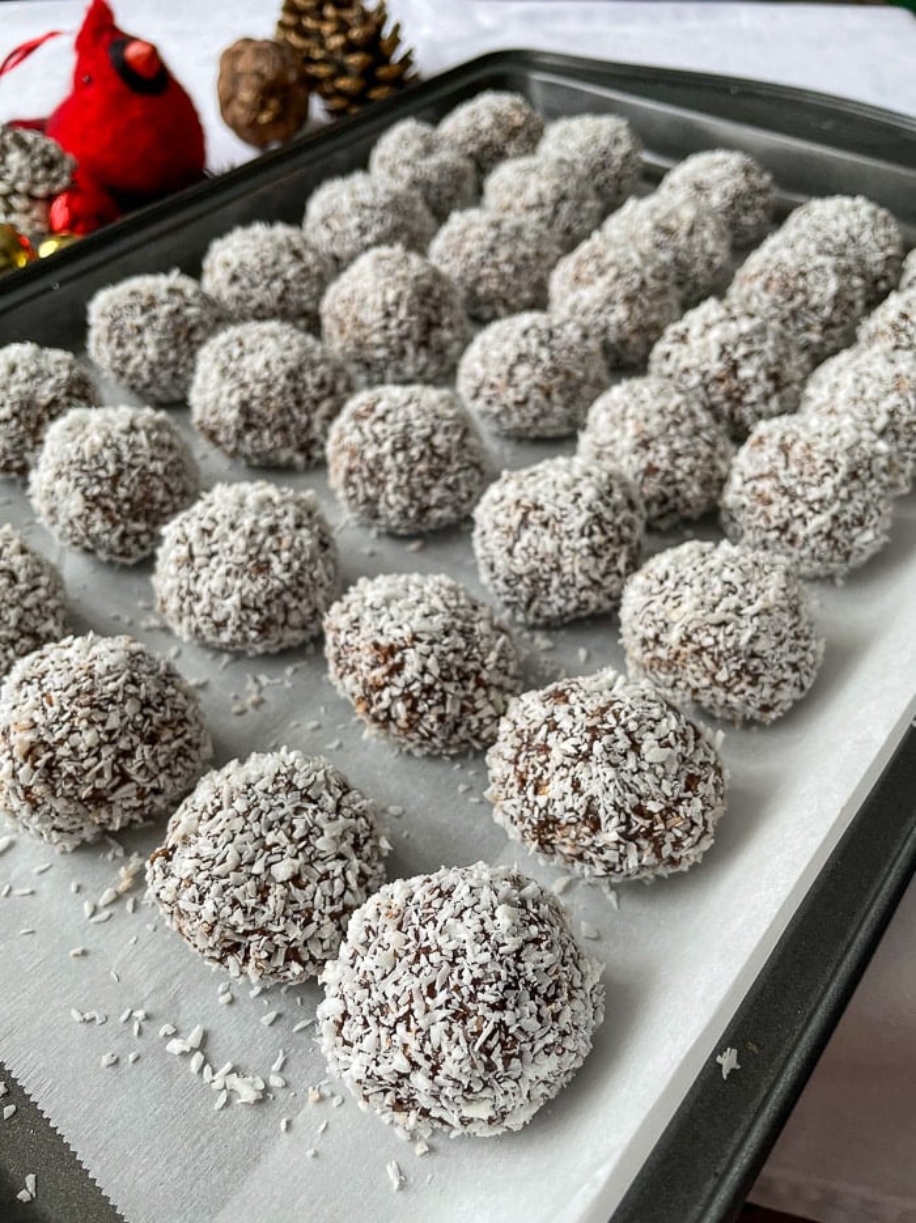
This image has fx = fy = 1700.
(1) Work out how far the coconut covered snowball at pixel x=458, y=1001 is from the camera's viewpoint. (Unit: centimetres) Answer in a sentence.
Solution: The coconut covered snowball at pixel x=458, y=1001 sits 21.9 cm from the camera.
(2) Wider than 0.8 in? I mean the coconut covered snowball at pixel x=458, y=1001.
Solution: yes
